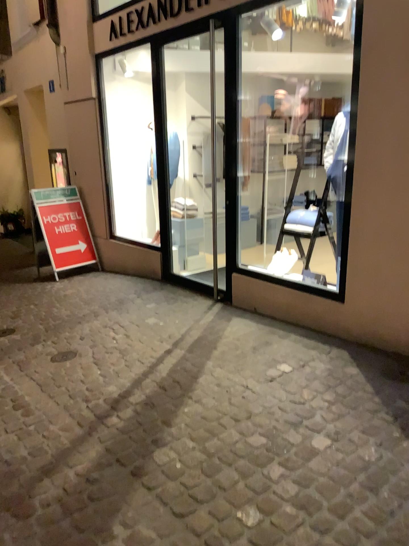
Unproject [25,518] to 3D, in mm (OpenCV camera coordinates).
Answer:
(-701, 988, 1784)

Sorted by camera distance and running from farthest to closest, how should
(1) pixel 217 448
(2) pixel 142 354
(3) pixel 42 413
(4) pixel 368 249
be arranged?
(2) pixel 142 354, (4) pixel 368 249, (3) pixel 42 413, (1) pixel 217 448

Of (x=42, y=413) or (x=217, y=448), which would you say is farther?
(x=42, y=413)

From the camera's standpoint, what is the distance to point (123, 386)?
2861 mm

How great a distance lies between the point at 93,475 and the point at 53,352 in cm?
163

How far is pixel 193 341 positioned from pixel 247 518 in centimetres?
186

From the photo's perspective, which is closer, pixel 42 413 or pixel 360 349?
pixel 42 413

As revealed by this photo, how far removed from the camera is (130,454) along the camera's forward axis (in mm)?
2180

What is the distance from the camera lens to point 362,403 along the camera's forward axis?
2.47 meters

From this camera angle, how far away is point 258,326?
3.74 metres

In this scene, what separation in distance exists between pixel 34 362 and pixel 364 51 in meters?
3.08

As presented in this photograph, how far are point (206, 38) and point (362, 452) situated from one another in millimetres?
3349

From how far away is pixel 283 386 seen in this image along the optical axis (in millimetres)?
2729

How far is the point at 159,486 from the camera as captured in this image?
194cm

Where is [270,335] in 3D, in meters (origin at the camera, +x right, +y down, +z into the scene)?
(0.52, 0.53, 3.55)

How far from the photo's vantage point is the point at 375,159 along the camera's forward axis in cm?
292

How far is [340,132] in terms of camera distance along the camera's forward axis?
3.57m

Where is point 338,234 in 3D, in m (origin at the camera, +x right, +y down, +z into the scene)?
(1.12, -0.27, 3.75)

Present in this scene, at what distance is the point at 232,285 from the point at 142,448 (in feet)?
7.14

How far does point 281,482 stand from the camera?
1.92 meters

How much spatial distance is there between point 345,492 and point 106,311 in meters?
2.98

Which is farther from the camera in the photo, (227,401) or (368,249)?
(368,249)

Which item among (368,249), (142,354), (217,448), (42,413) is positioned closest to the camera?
(217,448)
